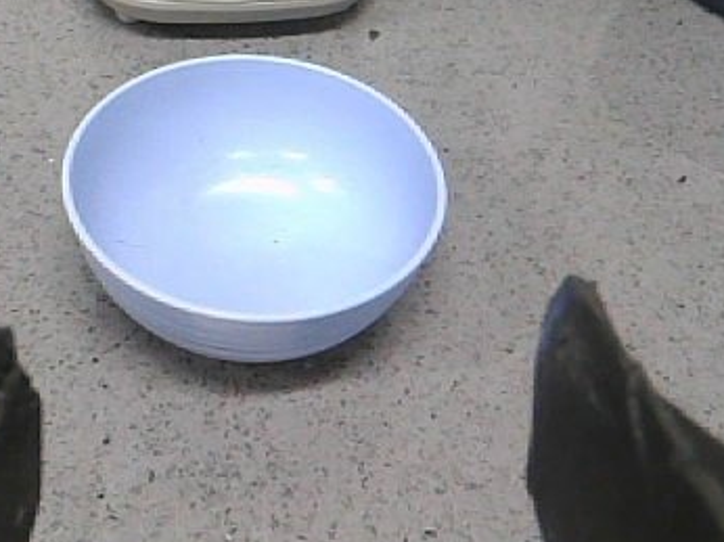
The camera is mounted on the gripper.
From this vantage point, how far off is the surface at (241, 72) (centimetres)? 39.9 cm
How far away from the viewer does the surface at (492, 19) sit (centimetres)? 53.9 cm
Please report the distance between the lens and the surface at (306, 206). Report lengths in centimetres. 40.8 cm
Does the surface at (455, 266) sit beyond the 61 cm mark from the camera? Nope
